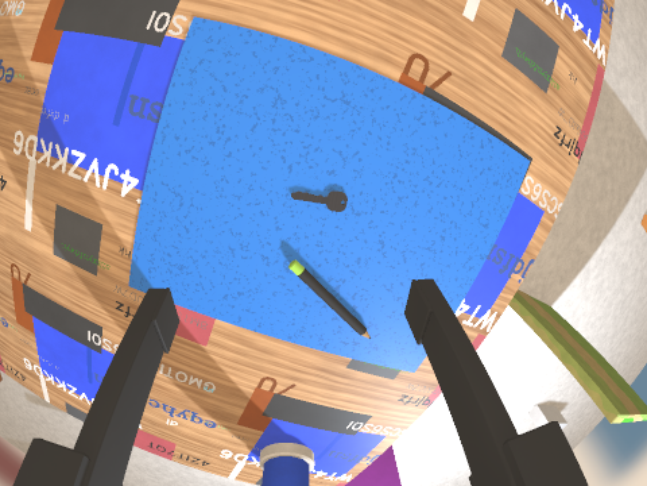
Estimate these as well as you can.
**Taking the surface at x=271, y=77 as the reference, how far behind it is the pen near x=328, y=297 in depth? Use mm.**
69

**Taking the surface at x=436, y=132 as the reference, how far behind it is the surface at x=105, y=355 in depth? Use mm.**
69

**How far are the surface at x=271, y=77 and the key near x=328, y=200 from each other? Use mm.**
122

